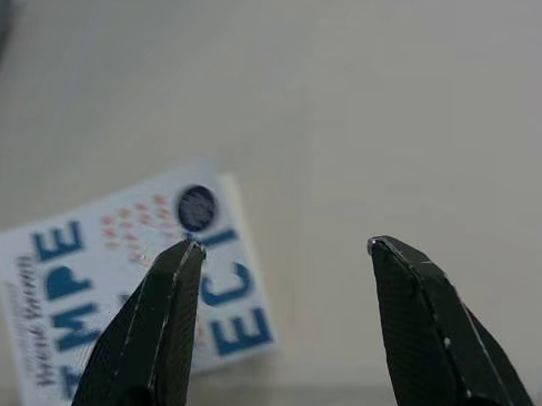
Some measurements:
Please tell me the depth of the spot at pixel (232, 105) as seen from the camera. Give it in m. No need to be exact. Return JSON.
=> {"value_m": 0.43}
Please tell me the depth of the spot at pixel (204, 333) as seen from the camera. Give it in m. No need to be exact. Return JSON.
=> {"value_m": 0.31}
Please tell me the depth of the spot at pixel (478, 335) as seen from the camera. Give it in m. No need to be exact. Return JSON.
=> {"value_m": 0.07}
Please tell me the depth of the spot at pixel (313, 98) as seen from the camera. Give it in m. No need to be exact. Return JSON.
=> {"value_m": 0.41}
